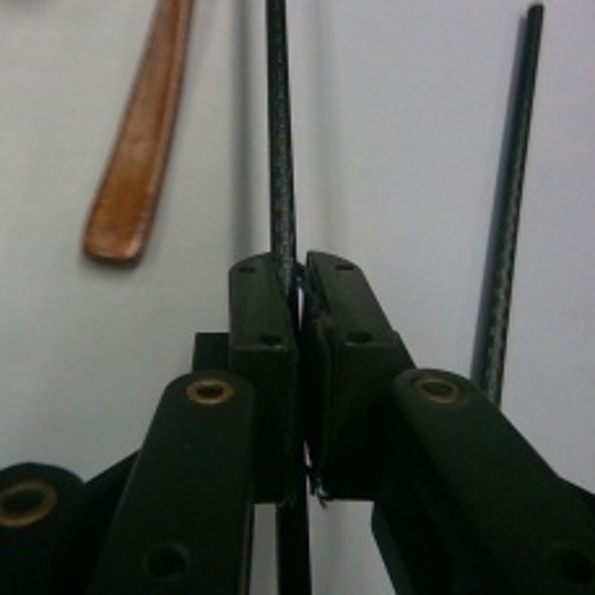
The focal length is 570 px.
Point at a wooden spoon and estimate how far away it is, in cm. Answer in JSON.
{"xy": [123, 209], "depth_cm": 14.2}
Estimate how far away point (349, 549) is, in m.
0.119
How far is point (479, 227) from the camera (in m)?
0.142
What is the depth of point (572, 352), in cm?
13.1
